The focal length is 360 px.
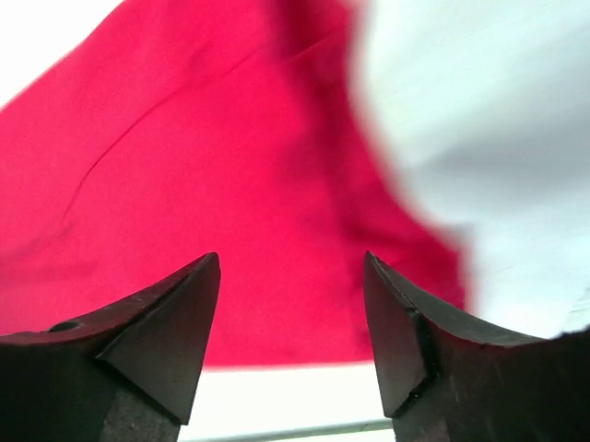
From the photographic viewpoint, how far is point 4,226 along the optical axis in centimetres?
28.4

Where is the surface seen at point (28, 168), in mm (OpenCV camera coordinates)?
(-198, -37, 259)

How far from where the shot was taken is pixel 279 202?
21.5 centimetres

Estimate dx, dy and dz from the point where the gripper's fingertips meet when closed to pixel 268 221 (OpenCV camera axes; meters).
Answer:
(-0.015, -0.017, 0.072)

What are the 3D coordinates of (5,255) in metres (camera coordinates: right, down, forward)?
(-0.246, 0.030, 0.296)

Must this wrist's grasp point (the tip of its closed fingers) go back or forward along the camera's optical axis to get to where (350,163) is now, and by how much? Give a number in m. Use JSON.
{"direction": "forward", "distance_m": 0.047}

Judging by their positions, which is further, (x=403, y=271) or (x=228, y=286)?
(x=228, y=286)

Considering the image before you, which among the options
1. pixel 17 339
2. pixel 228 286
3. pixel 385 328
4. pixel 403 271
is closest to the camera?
pixel 17 339

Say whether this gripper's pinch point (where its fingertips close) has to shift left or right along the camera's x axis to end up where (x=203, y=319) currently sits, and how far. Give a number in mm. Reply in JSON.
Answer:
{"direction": "left", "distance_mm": 30}

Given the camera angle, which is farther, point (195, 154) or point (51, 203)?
point (51, 203)

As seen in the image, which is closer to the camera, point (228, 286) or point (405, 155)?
point (405, 155)

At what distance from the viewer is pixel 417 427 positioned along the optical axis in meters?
0.083

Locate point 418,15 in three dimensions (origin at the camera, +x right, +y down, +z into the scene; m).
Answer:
(0.054, -0.094, 0.166)

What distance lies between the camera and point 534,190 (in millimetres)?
178

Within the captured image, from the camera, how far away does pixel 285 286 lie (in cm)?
23.3

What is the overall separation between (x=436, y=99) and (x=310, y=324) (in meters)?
0.154

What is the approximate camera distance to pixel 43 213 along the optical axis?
269 millimetres

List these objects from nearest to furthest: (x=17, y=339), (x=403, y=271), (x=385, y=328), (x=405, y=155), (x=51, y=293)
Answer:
(x=17, y=339)
(x=385, y=328)
(x=405, y=155)
(x=403, y=271)
(x=51, y=293)

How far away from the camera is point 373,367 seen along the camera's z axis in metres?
0.240

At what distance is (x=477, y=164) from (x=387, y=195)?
47mm

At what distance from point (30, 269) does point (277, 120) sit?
0.251m

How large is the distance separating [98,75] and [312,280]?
0.181 metres

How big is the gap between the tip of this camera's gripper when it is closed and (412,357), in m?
0.073

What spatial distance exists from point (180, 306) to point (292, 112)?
0.408ft

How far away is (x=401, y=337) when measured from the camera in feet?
0.311

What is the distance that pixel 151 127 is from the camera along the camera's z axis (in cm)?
22.0

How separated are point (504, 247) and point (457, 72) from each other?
9.3 cm
